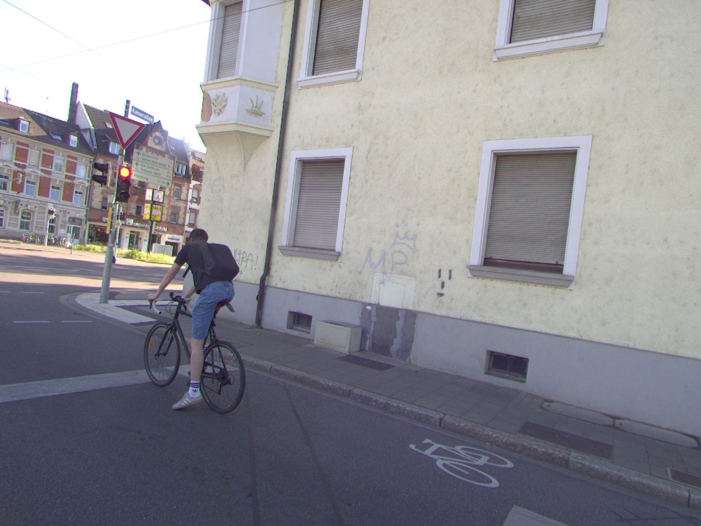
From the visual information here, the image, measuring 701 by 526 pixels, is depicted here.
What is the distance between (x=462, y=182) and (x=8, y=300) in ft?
30.9

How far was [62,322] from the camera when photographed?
777 centimetres

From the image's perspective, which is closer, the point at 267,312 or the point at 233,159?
the point at 267,312

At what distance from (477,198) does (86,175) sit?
200 feet

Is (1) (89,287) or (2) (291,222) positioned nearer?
(2) (291,222)

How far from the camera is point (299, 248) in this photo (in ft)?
29.3

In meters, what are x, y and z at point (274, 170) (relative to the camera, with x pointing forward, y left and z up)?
(9.30, 1.62, 1.88)

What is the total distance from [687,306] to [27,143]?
2440 inches

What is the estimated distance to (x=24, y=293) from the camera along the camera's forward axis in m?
10.6

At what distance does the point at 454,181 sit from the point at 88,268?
19.2 meters

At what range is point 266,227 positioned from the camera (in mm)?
9289

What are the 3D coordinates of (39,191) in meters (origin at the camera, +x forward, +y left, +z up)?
(51.53, 35.87, 7.90)

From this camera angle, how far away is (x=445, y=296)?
697cm

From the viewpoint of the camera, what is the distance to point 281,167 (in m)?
9.14

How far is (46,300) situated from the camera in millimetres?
10013

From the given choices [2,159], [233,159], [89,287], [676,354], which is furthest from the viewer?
[2,159]

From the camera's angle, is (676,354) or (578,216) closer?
(676,354)

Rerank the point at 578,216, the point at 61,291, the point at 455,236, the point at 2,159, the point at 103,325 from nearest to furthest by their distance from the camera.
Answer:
the point at 578,216
the point at 455,236
the point at 103,325
the point at 61,291
the point at 2,159

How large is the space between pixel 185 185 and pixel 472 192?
66832 mm

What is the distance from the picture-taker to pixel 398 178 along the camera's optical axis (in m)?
7.59

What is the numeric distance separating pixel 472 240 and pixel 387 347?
224 cm

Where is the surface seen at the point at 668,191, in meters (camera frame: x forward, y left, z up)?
(5.45, -4.11, 0.89)

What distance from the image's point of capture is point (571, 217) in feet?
19.9
